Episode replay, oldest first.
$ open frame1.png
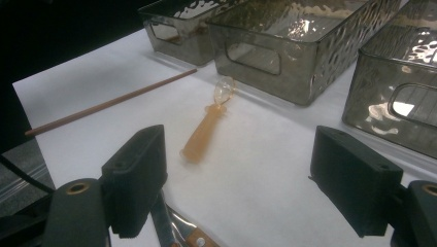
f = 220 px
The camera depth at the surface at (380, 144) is 200 millimeters.
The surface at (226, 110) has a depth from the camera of 271 millimeters.
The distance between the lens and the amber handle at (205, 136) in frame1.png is 235 millimeters.
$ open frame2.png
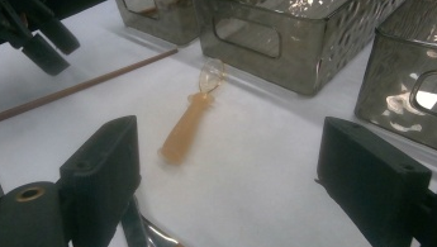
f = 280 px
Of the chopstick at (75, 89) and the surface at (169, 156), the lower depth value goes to the surface at (169, 156).
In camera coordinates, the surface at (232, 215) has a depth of 188 millimeters.
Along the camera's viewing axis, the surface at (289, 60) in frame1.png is 226 millimeters out.
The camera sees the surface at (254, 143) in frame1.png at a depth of 227 millimeters.
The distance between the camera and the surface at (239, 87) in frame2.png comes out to 282 millimeters.
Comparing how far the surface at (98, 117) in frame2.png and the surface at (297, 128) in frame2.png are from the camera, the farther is the surface at (98, 117) in frame2.png.
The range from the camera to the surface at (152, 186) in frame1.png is 84 millimeters.
